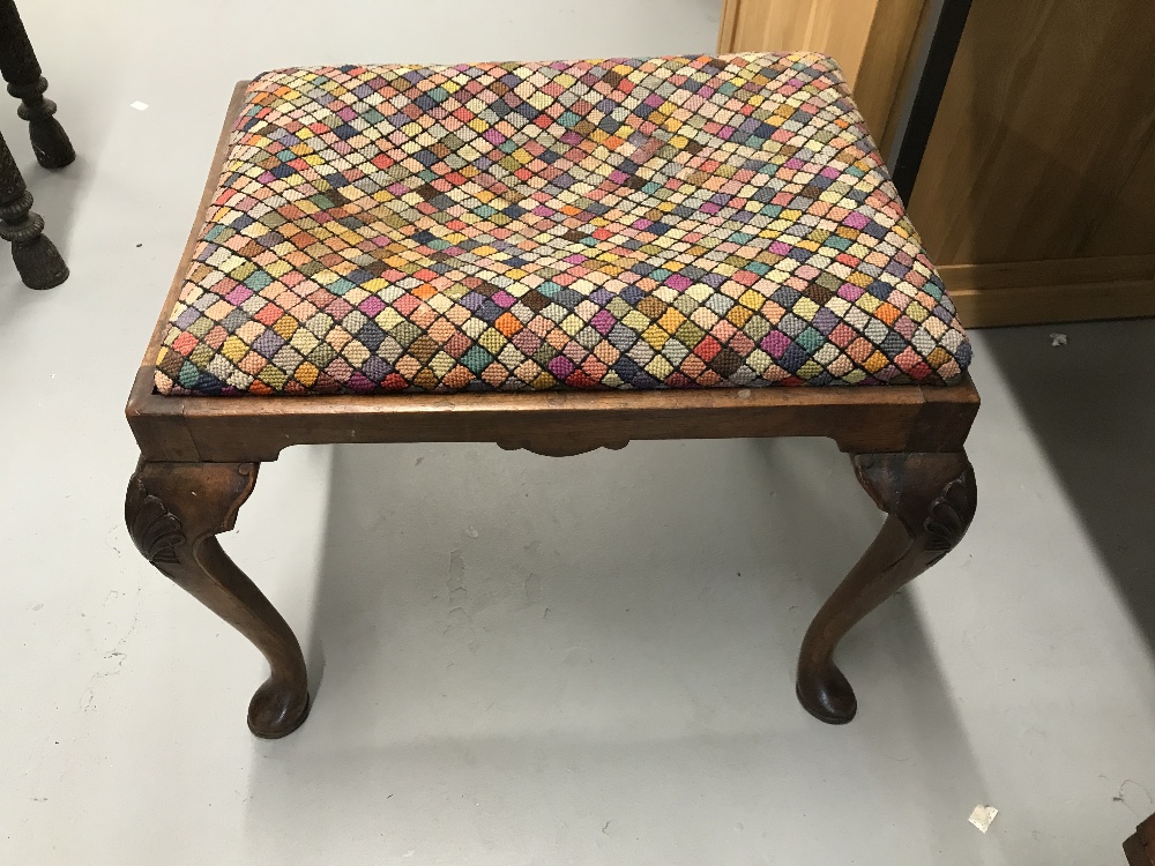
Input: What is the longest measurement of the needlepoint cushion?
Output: 49.0cm
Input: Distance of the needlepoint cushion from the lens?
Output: 103.7cm
